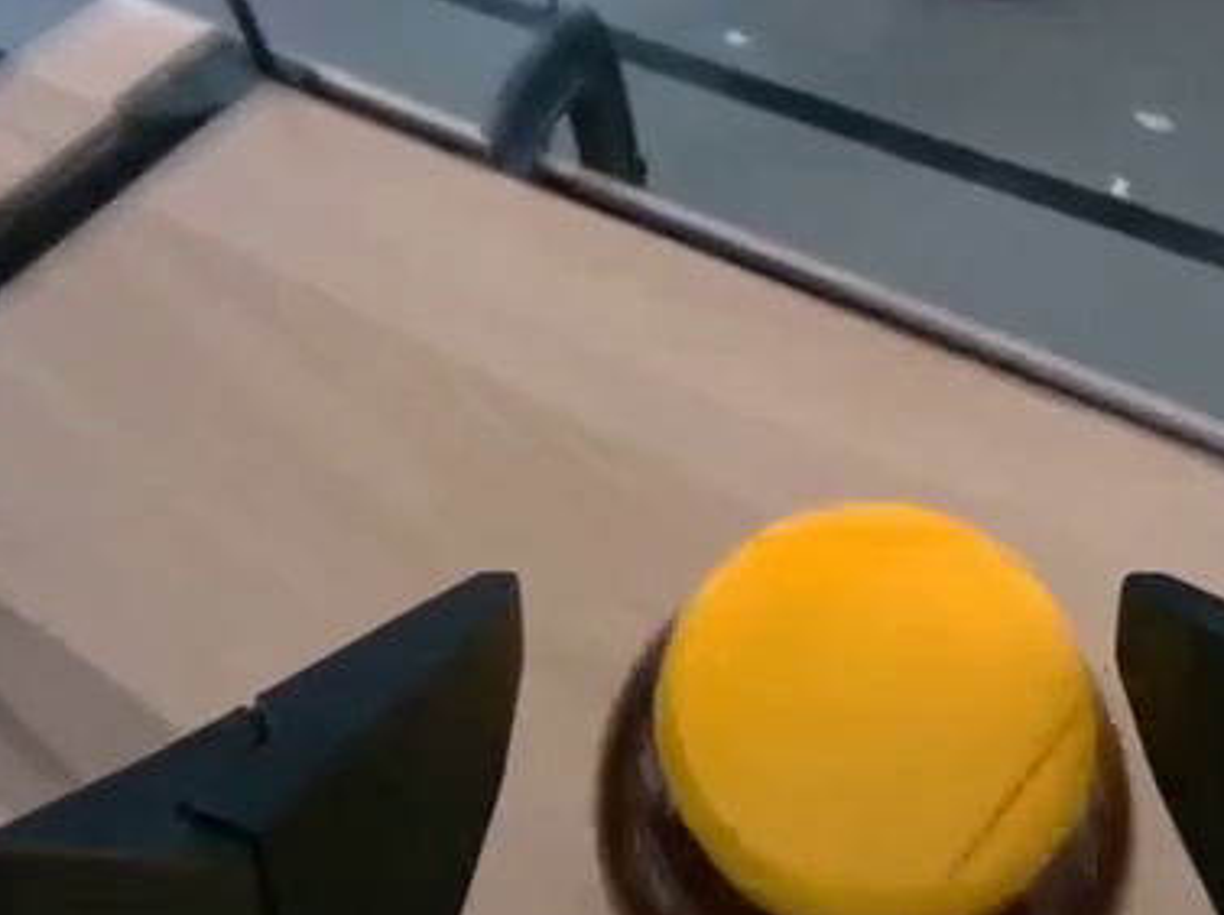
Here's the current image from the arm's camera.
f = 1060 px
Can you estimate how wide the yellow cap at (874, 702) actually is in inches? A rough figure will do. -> approx. 2 inches
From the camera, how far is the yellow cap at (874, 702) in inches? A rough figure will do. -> approx. 5 inches
